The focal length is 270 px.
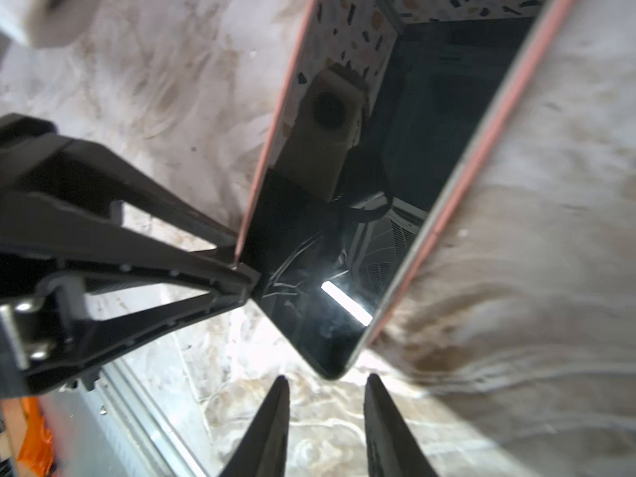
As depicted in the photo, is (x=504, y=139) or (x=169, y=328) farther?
(x=169, y=328)

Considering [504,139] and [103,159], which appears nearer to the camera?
[504,139]

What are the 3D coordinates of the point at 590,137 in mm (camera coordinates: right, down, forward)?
(70, -24, 66)

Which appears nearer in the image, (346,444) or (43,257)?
(43,257)

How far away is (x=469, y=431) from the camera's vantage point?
0.09 m

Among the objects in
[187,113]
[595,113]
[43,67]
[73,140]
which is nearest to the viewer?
[595,113]

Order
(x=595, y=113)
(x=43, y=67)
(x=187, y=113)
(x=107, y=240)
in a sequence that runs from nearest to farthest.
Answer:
1. (x=595, y=113)
2. (x=107, y=240)
3. (x=187, y=113)
4. (x=43, y=67)

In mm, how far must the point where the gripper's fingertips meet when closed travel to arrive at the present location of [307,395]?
49

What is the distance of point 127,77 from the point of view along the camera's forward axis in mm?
188

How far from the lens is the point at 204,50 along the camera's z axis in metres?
0.14

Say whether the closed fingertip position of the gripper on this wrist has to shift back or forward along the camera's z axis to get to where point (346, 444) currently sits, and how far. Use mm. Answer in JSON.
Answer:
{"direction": "forward", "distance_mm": 32}

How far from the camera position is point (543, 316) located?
7.7 centimetres

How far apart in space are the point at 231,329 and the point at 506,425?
137 millimetres

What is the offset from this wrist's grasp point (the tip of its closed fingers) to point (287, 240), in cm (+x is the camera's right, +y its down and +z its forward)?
(-1.5, -4.9, 1.9)

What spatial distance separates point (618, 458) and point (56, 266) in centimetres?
16.8

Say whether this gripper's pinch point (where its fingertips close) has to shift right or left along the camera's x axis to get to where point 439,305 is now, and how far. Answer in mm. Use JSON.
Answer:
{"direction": "right", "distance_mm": 40}

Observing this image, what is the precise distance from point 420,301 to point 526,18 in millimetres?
81

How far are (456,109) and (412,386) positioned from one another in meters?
0.09

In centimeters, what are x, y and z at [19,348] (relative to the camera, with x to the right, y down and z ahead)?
(-9.5, 3.3, 8.9)

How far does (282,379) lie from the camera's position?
9.1 centimetres

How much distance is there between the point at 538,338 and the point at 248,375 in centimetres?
14.4

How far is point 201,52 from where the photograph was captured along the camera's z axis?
0.14 meters

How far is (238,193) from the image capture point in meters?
0.14

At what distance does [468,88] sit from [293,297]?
9.2 cm

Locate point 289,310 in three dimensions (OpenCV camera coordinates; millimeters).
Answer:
(-12, 29, 118)

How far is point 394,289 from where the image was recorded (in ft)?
0.31

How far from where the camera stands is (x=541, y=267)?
0.08 metres
